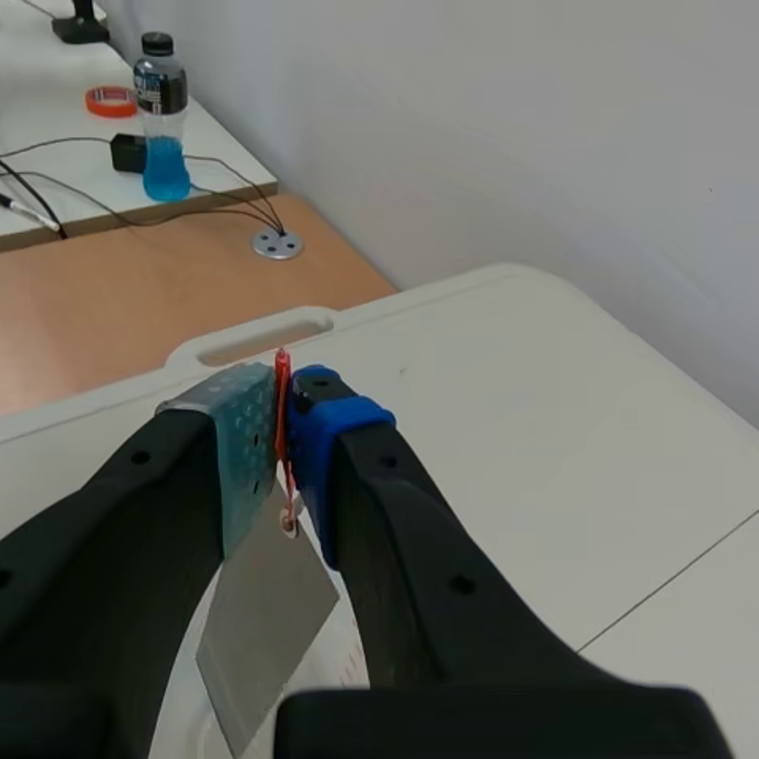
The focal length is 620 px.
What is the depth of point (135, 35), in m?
1.321
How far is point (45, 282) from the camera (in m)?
0.777
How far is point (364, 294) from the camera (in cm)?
84.6
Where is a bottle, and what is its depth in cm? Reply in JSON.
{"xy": [160, 75], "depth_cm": 79.6}
